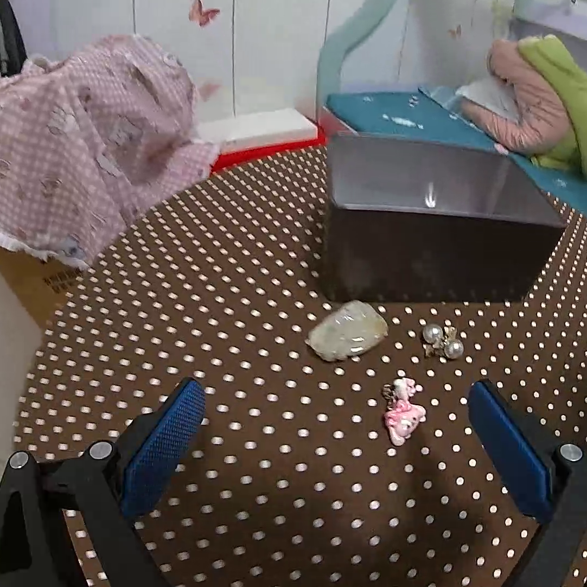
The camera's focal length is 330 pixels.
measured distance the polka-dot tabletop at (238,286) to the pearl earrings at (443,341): 12.8 centimeters
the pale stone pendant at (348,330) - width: 2.8 centimeters
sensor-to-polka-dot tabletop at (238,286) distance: 20.4 centimeters
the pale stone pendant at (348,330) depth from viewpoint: 17.7 centimeters
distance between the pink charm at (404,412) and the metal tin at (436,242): 8.7 centimeters
